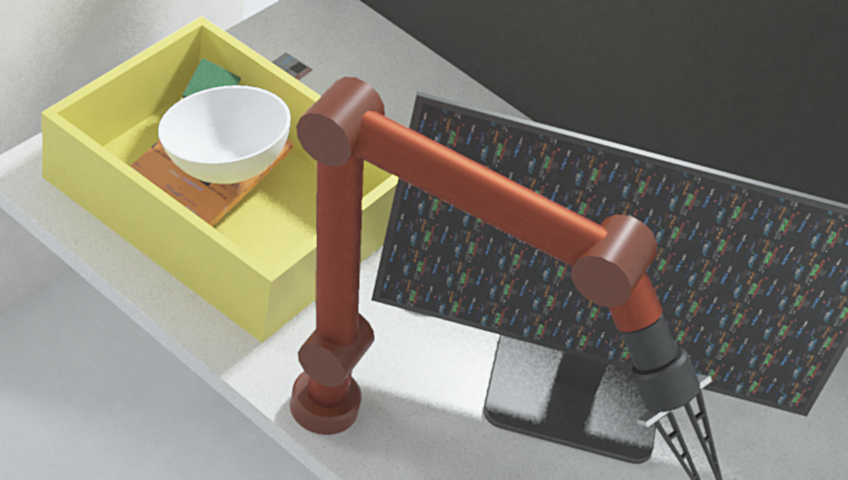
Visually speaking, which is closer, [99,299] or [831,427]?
[831,427]

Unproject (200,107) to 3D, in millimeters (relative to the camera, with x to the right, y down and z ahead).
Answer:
(-301, -178, 2120)

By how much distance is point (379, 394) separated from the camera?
1.978 meters

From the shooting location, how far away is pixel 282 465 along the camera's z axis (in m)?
2.606

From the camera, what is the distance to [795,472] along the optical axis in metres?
2.005

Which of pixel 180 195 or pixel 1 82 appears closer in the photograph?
pixel 180 195

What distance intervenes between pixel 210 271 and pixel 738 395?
679 mm

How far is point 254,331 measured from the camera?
6.555 ft

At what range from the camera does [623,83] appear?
2.220m

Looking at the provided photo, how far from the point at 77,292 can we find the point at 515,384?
3.485ft

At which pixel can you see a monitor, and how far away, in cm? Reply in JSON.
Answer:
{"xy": [708, 276], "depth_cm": 182.7}

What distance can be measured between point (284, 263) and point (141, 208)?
8.48 inches

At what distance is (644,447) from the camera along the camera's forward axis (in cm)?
197.9

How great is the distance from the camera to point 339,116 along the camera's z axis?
1584 mm

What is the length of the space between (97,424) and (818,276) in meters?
1.302

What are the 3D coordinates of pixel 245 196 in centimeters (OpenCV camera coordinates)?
(-24.5, -6.0, 216.7)

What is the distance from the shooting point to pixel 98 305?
2768 mm
